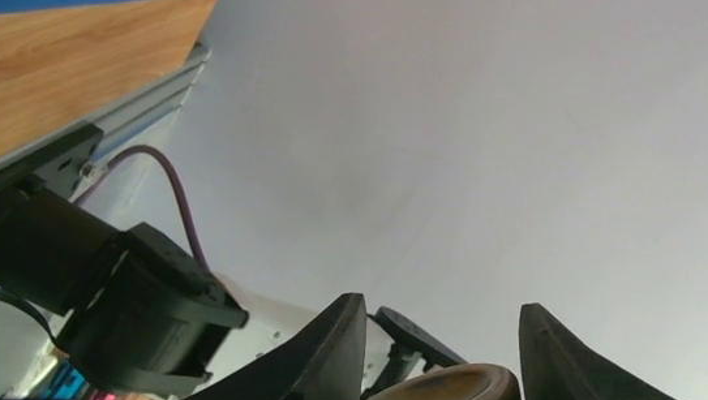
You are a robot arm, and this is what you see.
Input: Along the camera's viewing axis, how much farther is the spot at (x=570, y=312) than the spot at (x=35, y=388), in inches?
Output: That's about 5.6 inches.
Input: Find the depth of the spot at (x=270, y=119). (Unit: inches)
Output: Approximately 25.7 inches.
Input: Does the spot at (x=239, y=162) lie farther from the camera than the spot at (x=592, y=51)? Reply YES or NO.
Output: YES
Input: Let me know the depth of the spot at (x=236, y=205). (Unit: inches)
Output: 27.8 inches or so.
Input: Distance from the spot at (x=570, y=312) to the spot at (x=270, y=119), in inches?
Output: Just about 17.2 inches.
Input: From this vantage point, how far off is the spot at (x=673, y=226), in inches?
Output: Roughly 24.2 inches from the viewpoint.
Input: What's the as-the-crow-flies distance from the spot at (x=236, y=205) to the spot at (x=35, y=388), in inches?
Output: Roughly 10.7 inches.
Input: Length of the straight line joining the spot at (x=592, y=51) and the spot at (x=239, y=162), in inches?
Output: ~16.1 inches
